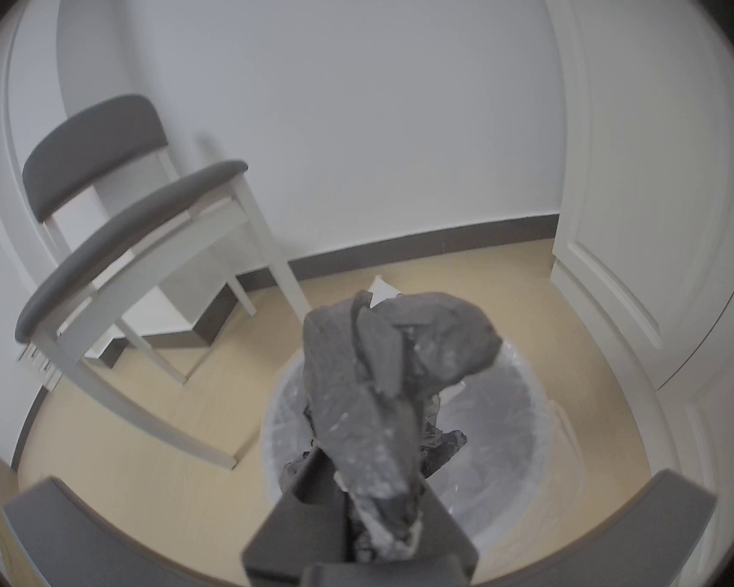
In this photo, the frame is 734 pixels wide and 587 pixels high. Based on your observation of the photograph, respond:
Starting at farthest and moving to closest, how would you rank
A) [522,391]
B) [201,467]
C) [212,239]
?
[201,467] → [212,239] → [522,391]

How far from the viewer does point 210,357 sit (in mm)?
605

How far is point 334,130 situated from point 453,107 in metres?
0.313

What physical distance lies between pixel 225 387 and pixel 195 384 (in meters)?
0.137

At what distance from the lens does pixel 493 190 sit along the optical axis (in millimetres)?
583

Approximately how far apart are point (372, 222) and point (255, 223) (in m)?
0.425

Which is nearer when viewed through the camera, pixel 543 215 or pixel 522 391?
pixel 522 391

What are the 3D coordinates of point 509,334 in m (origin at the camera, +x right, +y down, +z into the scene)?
(0.316, 0.088, 0.442)

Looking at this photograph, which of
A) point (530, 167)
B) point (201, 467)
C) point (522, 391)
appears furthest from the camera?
point (530, 167)

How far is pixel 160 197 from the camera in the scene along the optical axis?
185 mm

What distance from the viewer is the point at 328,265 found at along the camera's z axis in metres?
0.770

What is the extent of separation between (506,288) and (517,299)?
49 mm

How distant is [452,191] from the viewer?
597 millimetres

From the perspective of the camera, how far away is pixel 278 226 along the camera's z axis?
68.7 cm

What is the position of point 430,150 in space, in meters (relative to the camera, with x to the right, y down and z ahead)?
(0.172, -0.383, 0.529)

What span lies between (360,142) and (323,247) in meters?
0.349

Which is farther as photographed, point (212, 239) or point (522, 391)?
point (212, 239)

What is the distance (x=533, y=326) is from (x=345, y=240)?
0.580 metres

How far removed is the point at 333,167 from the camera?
0.570 metres

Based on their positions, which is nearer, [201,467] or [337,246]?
[201,467]

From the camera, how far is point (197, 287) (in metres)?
0.636

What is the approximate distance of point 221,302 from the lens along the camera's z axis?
0.732 m

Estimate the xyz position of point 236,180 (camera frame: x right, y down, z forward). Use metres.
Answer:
(-0.182, -0.161, 0.266)
